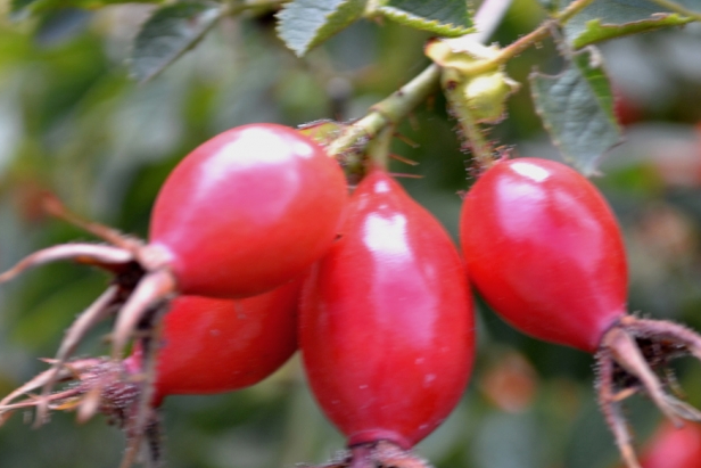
Q1. Not the length, the width: how wide is the glossy red fruit seen at x=388, y=321 (cm)? Digits only.
A1. 1.3

Q2. Camera distance of the cluster of rose hips seen at x=355, y=318 (cm)? Digits only.
A2. 12.6

Q3. Find the depth of the red rose hip seen at x=580, y=290. (Unit: cm) Digits only.
A3. 12.7

Q4. What's the biggest dimension of the glossy red fruit seen at x=388, y=321 (cm)? Digits only.
A4. 2.1

